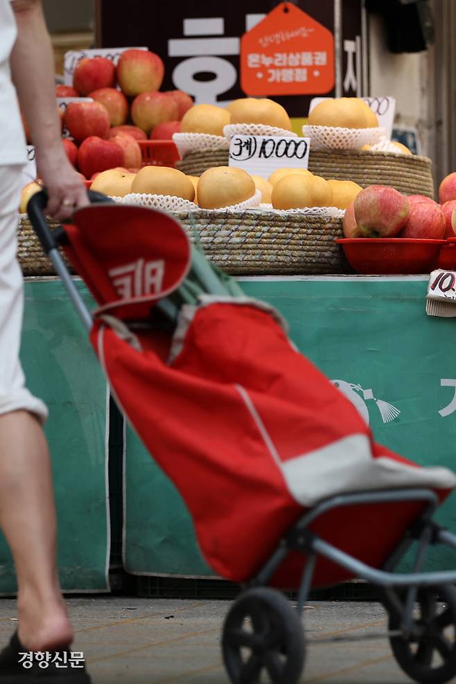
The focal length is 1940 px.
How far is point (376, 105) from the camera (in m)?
8.132
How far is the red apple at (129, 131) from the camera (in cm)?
919.3
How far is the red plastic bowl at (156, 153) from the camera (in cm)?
893.4
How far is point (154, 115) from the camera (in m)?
9.509
